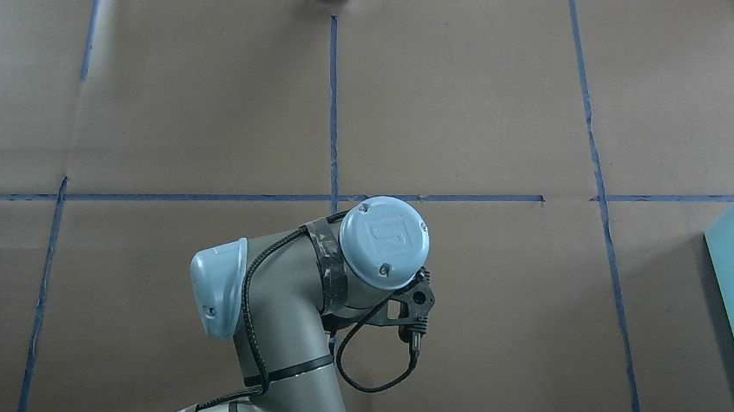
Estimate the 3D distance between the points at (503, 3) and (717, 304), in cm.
59.0
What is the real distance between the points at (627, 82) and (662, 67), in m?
0.065
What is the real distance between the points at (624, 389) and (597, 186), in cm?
30.2
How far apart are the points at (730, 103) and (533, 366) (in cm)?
55.9
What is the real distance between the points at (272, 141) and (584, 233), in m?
0.485
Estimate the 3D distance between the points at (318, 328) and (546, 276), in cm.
47.5
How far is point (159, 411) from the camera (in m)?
0.789
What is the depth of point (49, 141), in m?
0.931
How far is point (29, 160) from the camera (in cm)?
92.1
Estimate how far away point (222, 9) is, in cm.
102.3
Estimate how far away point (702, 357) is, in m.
0.820
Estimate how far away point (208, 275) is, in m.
0.469
